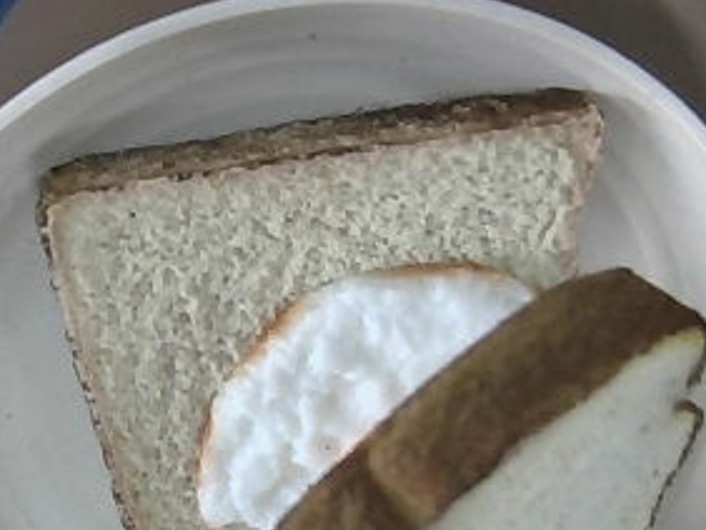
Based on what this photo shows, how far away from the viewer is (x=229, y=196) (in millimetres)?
217

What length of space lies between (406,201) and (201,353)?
0.051 m

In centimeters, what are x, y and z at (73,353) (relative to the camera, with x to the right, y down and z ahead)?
(-5.5, 1.8, 22.7)

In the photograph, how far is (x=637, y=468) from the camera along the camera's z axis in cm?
17.9

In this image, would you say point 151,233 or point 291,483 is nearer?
point 151,233

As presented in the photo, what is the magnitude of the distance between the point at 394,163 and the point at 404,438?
7.8 centimetres

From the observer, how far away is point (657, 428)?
17.5 centimetres

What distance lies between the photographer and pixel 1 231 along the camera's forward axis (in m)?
0.223

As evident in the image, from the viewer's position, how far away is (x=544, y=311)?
0.165m

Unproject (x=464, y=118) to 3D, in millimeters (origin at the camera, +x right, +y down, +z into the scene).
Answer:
(20, -27, 221)

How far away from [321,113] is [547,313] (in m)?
0.075

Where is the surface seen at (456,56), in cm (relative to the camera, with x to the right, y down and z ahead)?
(1.8, -3.8, 21.6)

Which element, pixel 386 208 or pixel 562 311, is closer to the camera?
pixel 562 311

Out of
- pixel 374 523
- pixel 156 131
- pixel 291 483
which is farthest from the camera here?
pixel 291 483

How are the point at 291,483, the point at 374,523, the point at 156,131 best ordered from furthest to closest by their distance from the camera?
the point at 291,483 → the point at 156,131 → the point at 374,523

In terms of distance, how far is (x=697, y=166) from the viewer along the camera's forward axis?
0.758 feet

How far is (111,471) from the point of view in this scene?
0.792 ft

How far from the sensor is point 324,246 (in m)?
0.226

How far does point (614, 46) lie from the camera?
242 millimetres

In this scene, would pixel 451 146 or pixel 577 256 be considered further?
pixel 577 256

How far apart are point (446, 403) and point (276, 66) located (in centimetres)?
8.2

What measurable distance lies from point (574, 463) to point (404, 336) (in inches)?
2.79

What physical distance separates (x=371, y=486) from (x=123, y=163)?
0.091 m
